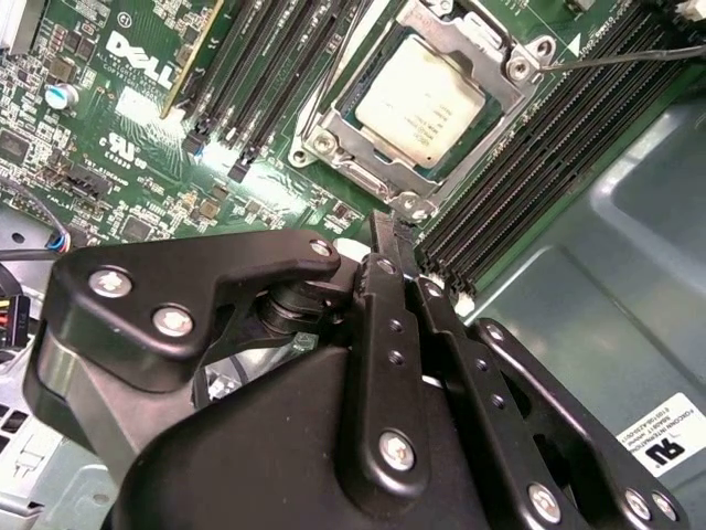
Question: What depth would a depth sensor at the camera report for the surface at (x=308, y=357)?
Answer: 8.5 cm

Question: How far is the surface at (x=308, y=357) from the surface at (x=419, y=107)?
Answer: 12.8 cm

Question: Determine whether the surface at (x=60, y=297) or the surface at (x=81, y=477) is closer to the camera.
Answer: the surface at (x=60, y=297)

Question: the surface at (x=624, y=250) vs the surface at (x=542, y=480), which is further away
Answer: the surface at (x=624, y=250)

Question: I'm wondering how far the surface at (x=81, y=477) is from the surface at (x=624, y=250).
Answer: 23.3 cm

Question: Please compute the straight-line distance between the surface at (x=632, y=54) and the surface at (x=60, y=297).
Answer: 21.0 cm

Question: Taking 40 cm as the threshold, is the surface at (x=632, y=54) beyond it from the camera? Return a boolean.
Answer: false

Question: What's the distance to the surface at (x=419, y=107) from the camera position?
Answer: 17.7 cm

